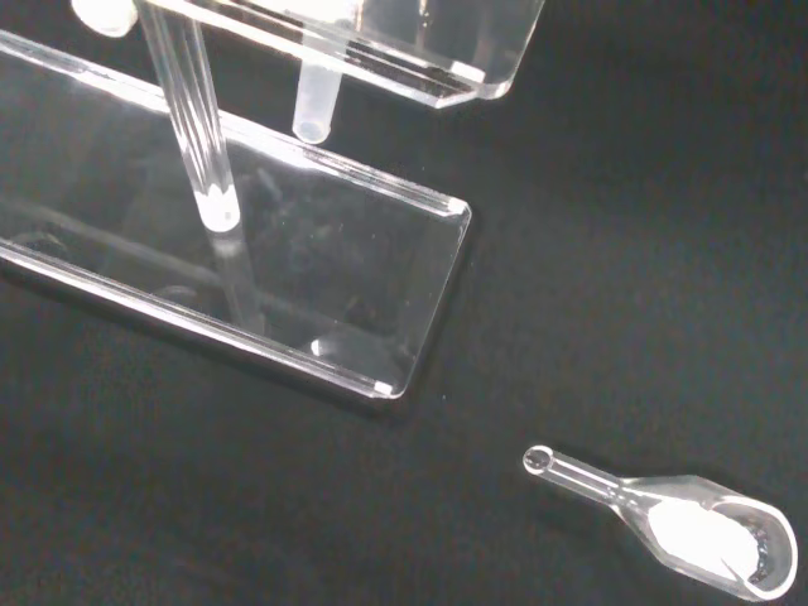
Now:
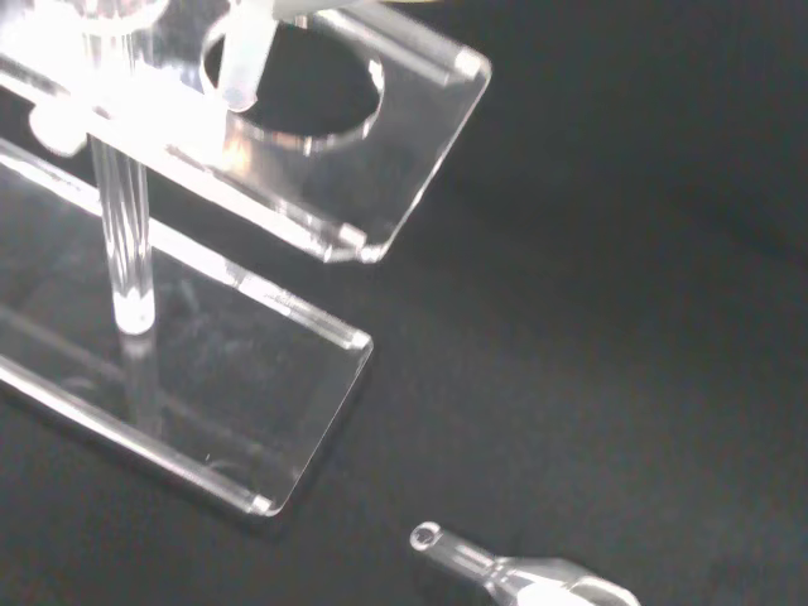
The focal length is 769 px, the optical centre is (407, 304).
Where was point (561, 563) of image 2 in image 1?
[696, 481]
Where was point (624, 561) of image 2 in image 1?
[764, 476]
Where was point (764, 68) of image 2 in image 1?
out of view
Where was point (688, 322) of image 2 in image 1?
out of view
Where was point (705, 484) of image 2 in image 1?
out of view
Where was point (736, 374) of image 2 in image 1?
out of view
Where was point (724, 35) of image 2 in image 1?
out of view
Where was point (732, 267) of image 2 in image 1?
out of view
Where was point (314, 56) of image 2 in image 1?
out of view
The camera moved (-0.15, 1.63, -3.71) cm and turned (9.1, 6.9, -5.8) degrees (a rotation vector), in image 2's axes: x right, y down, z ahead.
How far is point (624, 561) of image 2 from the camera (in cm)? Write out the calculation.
Match in image 1: (764, 476)
Lens distortion: small
With the camera's turn undone = (764, 476) rotated by (-9.1, -6.9, 5.8) degrees = (647, 630)
Disparity in y = 630 − 561 = 69 px
Pixels from centre = 630 − 304 = 326 px
Depth = (focal length × move down − pixels from centre × move ahead) ÷ disparity = (769 × 1.63 − 326 × (-3.71)) ÷ 69 = (1253.47 − (-1209.46)) ÷ 69 = 2462.93 ÷ 69 = 35.7 cm
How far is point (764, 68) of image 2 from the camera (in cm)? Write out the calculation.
Match in image 1: out of view, so can't triangulate
Estimated depth ≈ 55.8 cm
